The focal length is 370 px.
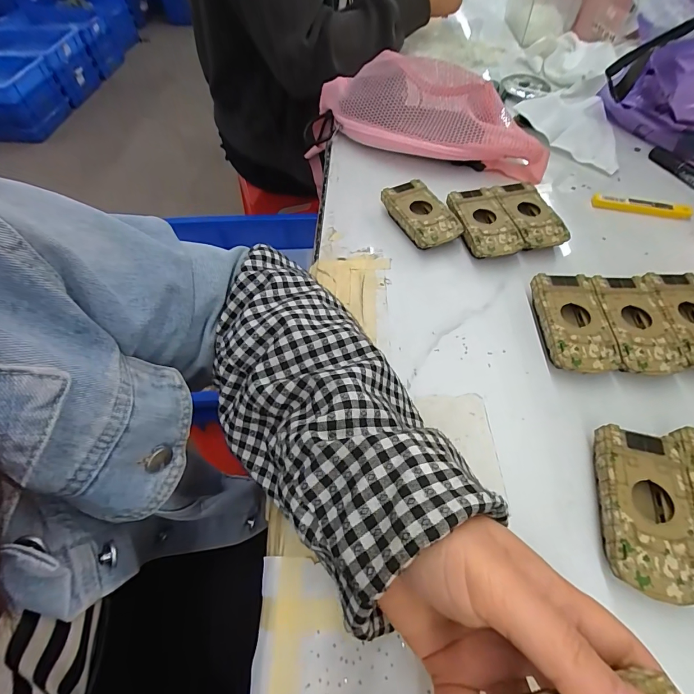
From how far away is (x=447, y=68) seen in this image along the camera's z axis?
428 mm

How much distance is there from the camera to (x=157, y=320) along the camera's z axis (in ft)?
0.778

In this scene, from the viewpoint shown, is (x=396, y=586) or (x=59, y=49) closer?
(x=396, y=586)

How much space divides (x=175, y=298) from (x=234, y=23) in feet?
1.679

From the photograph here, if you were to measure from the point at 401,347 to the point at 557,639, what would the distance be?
222 mm

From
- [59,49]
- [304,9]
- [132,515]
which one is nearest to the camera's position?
[132,515]

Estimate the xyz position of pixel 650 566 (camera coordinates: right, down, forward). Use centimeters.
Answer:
(17.6, 12.6, 20.8)

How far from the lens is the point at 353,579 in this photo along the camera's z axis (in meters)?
0.149

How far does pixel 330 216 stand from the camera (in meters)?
0.418

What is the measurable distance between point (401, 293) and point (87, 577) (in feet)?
1.004

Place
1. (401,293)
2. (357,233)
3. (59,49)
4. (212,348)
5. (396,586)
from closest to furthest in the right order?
(396,586) → (212,348) → (401,293) → (357,233) → (59,49)

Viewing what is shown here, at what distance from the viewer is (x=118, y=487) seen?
0.216m

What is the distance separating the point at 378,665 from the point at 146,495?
165 mm

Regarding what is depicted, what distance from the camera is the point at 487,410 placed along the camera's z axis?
285 mm

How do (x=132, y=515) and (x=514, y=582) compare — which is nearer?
(x=514, y=582)

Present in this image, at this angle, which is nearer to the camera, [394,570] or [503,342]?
[394,570]

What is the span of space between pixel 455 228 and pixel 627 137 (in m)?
0.341

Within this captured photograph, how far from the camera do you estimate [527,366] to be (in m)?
0.306

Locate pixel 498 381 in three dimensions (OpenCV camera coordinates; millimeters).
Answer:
(126, 27, 299)

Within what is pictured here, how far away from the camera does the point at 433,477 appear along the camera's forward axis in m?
0.163

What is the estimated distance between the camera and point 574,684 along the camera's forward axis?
4.60 inches

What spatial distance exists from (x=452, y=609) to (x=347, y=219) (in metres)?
0.368

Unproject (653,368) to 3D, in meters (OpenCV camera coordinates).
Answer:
(0.241, 0.016, 0.278)
